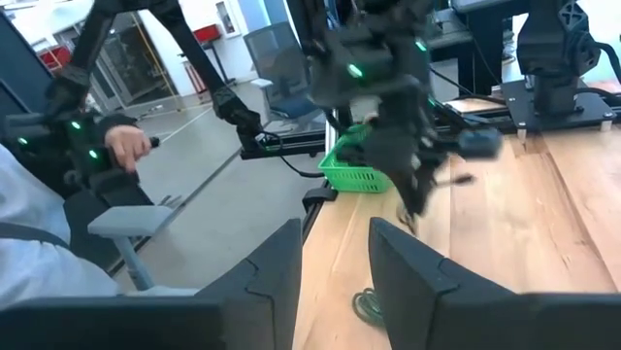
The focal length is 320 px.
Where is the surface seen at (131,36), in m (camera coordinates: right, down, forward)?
(-2.643, -2.107, 4.677)

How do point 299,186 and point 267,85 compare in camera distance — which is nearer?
point 299,186

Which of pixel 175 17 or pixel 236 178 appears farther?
pixel 236 178

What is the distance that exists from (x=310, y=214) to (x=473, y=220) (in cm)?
23.8

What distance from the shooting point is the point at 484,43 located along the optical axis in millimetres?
932

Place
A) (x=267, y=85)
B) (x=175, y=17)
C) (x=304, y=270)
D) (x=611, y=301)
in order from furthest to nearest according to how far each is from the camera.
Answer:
(x=267, y=85) > (x=175, y=17) > (x=304, y=270) > (x=611, y=301)

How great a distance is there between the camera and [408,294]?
74mm

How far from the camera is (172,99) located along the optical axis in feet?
16.61

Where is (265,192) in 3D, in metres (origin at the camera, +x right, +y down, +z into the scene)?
(-0.310, 0.116, 2.308)

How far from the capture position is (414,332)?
0.235ft

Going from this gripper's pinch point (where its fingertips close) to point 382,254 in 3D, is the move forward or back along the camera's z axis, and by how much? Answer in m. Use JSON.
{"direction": "back", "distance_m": 0.019}

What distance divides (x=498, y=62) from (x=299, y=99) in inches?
75.11

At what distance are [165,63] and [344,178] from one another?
17.228 feet

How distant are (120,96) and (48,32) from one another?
50.72 inches

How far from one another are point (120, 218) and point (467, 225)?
2.728 feet

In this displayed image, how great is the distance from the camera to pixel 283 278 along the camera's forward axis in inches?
2.54

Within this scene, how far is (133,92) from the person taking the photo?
4.89 metres

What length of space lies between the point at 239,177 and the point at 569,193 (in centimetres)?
245.6

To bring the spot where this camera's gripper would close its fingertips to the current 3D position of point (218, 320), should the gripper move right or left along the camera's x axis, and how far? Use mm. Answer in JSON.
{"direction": "left", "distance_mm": 20}

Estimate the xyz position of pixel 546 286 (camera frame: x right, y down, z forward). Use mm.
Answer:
(234, 106, 304)

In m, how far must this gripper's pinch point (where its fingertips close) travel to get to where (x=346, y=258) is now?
0.32

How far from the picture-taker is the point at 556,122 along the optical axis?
1.625 ft

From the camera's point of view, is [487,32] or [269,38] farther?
[269,38]

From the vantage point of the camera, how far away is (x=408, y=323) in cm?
7.4

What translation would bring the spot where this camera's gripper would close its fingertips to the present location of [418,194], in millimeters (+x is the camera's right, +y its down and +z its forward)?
(120, 2, 261)

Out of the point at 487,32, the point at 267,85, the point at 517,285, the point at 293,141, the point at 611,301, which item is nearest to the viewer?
the point at 611,301

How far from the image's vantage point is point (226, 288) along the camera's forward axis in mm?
60
